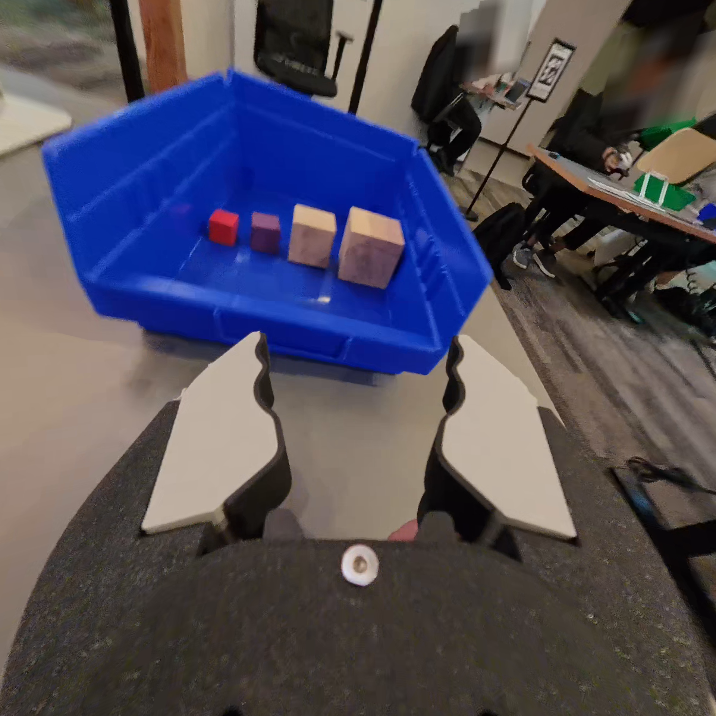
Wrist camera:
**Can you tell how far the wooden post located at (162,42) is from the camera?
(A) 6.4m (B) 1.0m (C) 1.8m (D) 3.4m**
(C)

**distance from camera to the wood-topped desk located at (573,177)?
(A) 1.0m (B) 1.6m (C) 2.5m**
(B)

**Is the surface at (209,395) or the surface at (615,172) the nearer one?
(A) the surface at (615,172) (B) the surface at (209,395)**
(B)

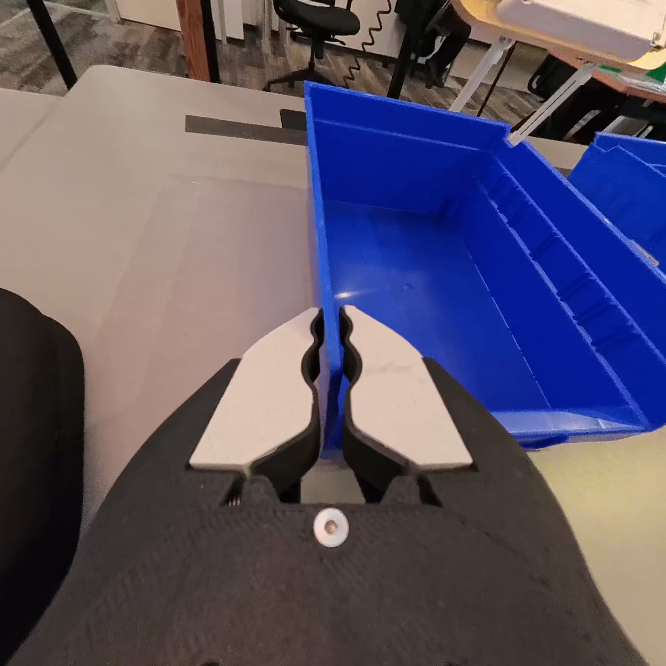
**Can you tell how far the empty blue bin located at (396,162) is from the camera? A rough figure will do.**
0.3m

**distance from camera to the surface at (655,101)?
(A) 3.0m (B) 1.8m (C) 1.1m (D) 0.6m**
(B)

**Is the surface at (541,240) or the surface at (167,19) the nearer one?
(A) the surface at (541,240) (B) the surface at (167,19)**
(A)

